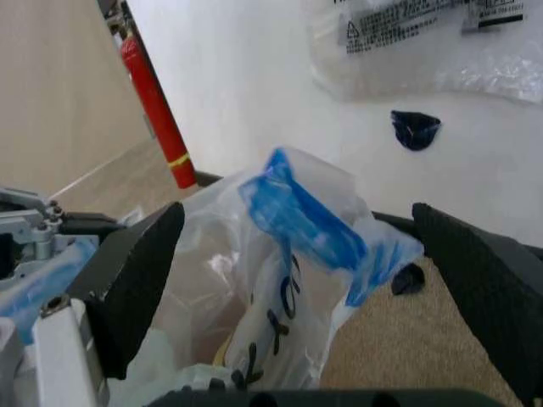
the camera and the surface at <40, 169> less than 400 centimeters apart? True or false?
True.

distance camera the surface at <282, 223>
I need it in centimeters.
The camera is 18 centimeters from the surface at <282, 223>.

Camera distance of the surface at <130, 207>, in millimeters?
Estimated at 1179 millimeters.

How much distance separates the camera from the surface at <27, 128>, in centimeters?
Roughly 165 centimeters from the viewpoint.

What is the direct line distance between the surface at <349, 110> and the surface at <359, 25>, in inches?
4 inches or so.

